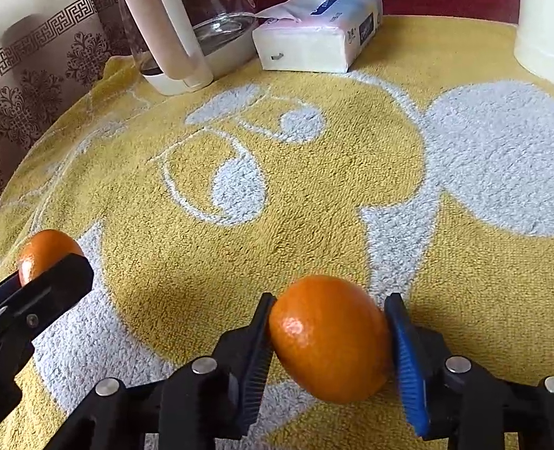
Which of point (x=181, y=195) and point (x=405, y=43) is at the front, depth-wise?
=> Point (x=181, y=195) is closer.
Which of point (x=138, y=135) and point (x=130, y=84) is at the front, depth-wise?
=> Point (x=138, y=135) is closer.
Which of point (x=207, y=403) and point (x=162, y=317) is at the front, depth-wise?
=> Point (x=207, y=403) is closer.
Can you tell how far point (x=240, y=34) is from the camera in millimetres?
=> About 310 mm.
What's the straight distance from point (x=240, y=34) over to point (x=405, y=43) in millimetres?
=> My estimate is 171 mm.
